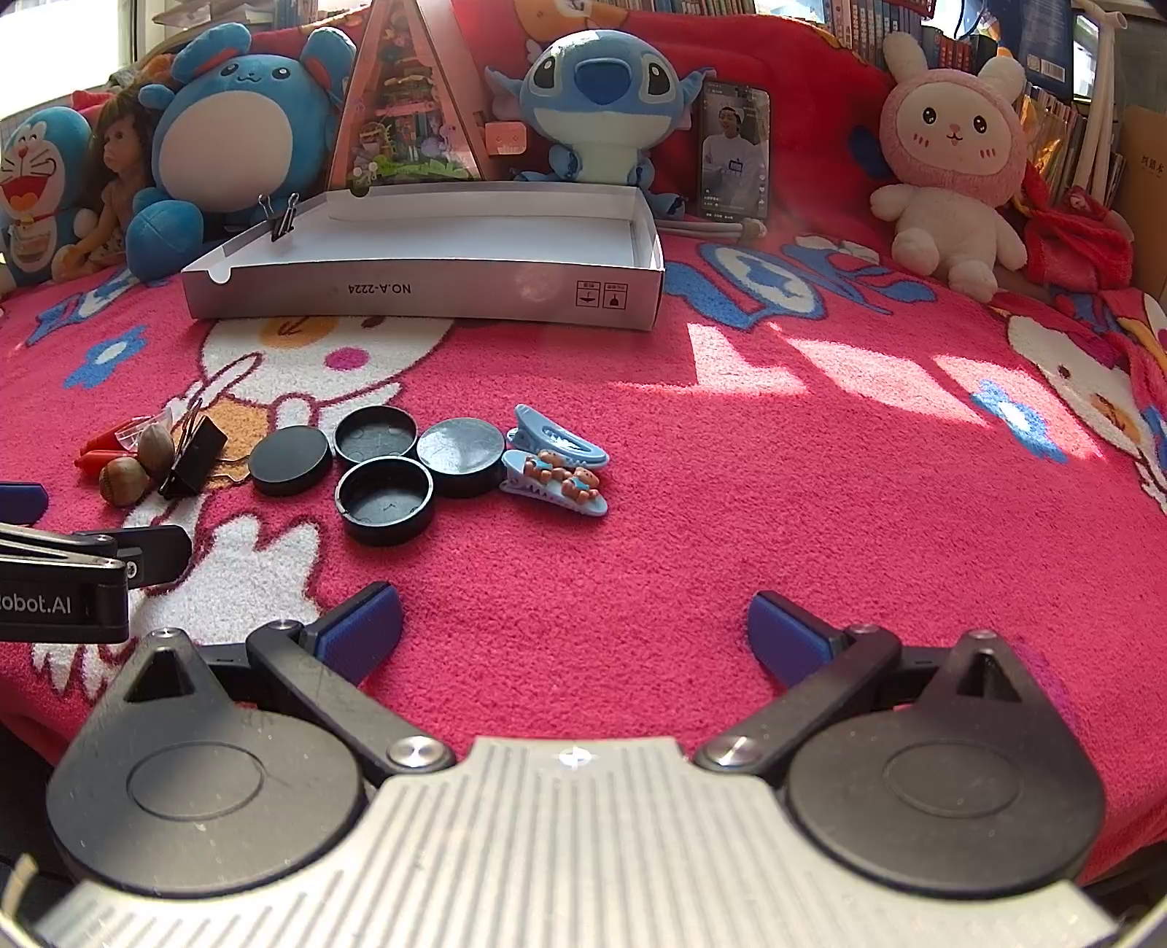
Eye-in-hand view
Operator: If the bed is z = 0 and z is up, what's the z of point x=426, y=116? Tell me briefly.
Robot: It's 93 mm up.
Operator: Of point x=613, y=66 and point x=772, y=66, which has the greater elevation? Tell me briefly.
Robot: Point x=772, y=66 is higher.
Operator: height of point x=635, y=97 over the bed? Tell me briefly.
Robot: It's 113 mm up.
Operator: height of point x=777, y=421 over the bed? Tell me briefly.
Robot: Its height is 0 mm.
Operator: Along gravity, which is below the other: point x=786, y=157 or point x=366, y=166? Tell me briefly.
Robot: Point x=366, y=166 is lower.
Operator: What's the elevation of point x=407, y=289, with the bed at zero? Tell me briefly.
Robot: Its height is 18 mm.
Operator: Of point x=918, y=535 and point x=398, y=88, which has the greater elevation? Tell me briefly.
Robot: Point x=398, y=88 is higher.
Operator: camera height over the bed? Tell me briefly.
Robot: The camera is at 132 mm.
